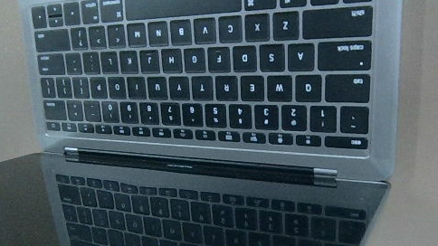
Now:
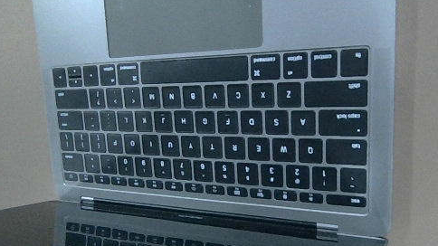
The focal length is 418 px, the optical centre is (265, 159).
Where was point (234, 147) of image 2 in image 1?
[226, 88]
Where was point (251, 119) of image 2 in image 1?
[244, 56]
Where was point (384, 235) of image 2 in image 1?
[386, 179]
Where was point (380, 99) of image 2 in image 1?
[386, 27]
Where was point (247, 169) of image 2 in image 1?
[240, 111]
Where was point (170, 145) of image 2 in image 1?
[157, 87]
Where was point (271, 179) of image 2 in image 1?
[266, 121]
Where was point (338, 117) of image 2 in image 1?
[339, 49]
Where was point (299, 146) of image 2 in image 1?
[296, 83]
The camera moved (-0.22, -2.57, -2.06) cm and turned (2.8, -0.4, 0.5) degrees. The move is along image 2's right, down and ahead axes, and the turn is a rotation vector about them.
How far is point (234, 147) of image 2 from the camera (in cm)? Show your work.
Match in image 1: (226, 88)
Lens distortion: small
Without the rotation = (226, 88) rotated by (-2.8, 0.4, -0.5) degrees = (229, 109)
Parallax in y = 109 − 147 = -38 px
Pixels from centre = 109 − 159 = -50 px
Depth = (focal length × move down − pixels from centre × move ahead) ÷ parallax = (418 × (-2.57) − (-50) × (-2.06)) ÷ (-38) = (-1074.26 − 103) ÷ (-38) = -1177.26 ÷ (-38) = 31.0 cm
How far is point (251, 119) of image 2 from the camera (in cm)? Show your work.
Match in image 1: (244, 56)
Lens distortion: small
Without the rotation = (244, 56) rotated by (-2.8, 0.4, -0.5) degrees = (246, 78)
Parallax in y = 78 − 119 = -41 px
Pixels from centre = 78 − 159 = -81 px
Depth = (focal length × move down − pixels from centre × move ahead) ÷ parallax = (418 × (-2.57) − (-81) × (-2.06)) ÷ (-41) = (-1074.26 − 166.86) ÷ (-41) = -1241.12 ÷ (-41) = 30.3 cm
